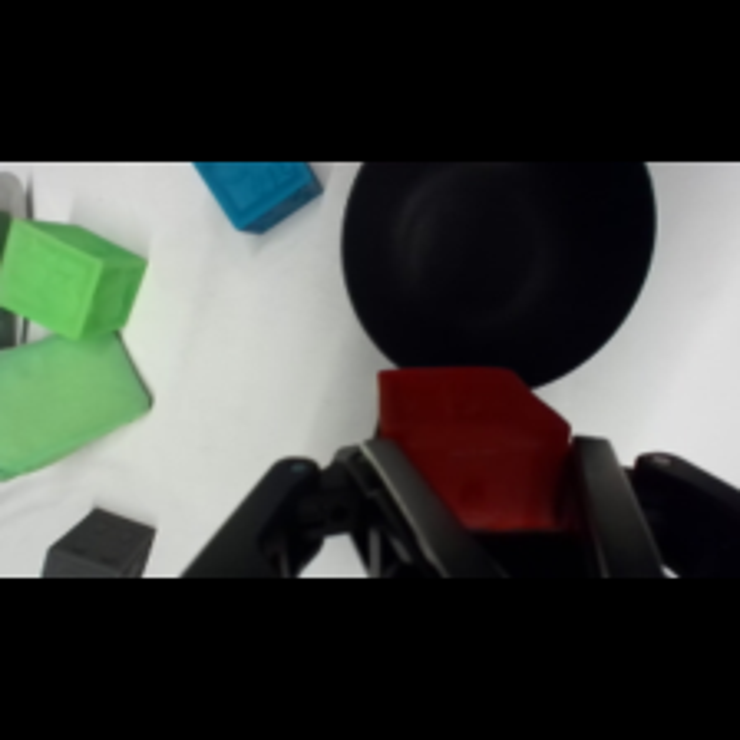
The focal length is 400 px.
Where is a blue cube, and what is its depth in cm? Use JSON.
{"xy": [256, 196], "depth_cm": 23.4}
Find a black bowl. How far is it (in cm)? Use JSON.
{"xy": [526, 269], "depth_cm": 28.7}
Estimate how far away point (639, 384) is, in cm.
31.1
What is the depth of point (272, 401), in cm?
31.9
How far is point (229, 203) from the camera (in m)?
0.234
